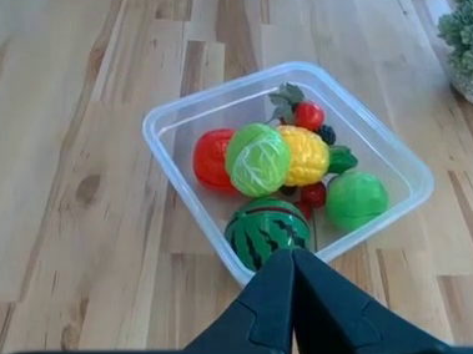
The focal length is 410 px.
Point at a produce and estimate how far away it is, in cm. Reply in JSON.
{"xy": [356, 190], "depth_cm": 32.6}
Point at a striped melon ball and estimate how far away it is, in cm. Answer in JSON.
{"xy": [267, 226], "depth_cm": 27.6}
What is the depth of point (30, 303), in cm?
29.4
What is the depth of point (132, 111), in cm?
42.4
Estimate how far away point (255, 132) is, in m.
0.29
